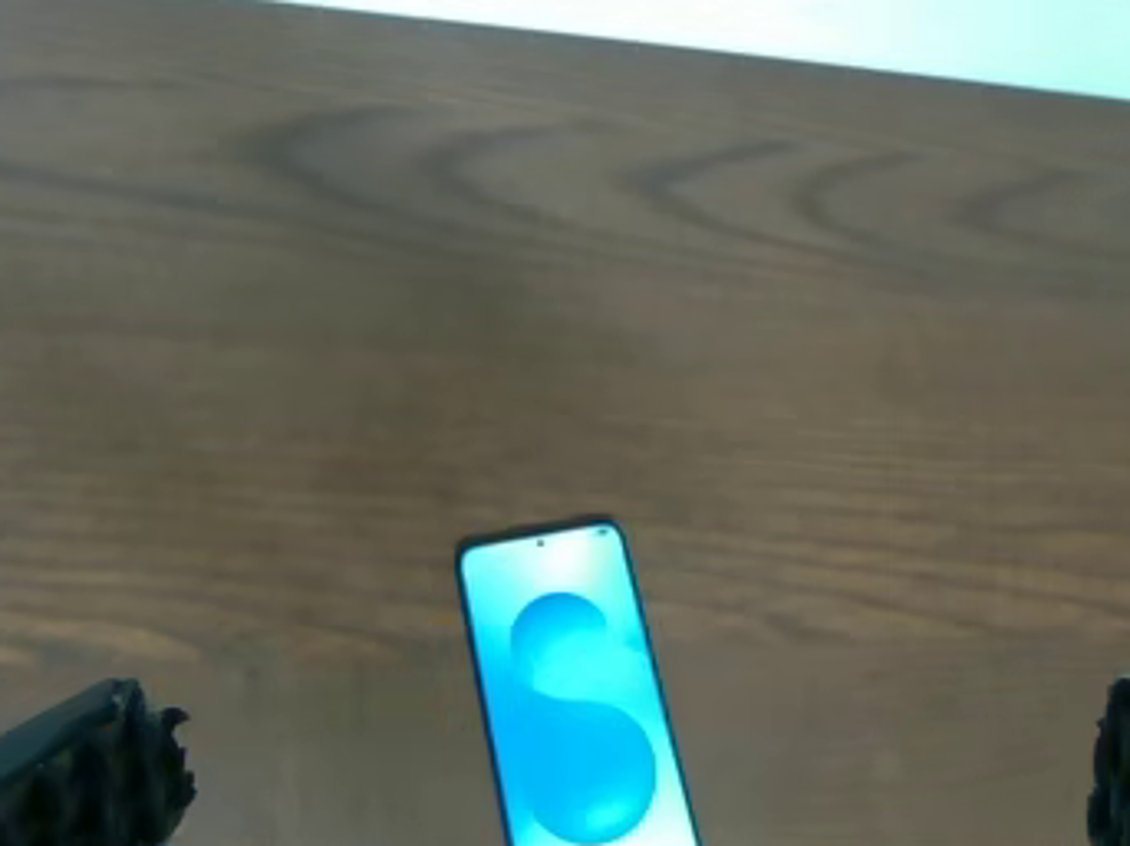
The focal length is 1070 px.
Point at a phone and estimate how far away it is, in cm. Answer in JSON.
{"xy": [597, 821], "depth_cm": 42.4}
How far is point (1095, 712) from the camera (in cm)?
50.7
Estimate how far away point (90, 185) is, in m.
0.51
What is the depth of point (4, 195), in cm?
49.2
